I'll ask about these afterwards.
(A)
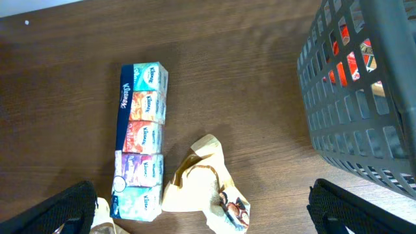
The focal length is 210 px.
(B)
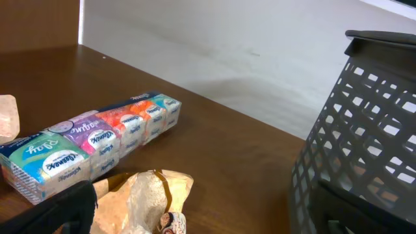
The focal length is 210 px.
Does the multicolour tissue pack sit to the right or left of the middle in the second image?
left
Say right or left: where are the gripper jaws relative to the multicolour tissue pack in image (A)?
right
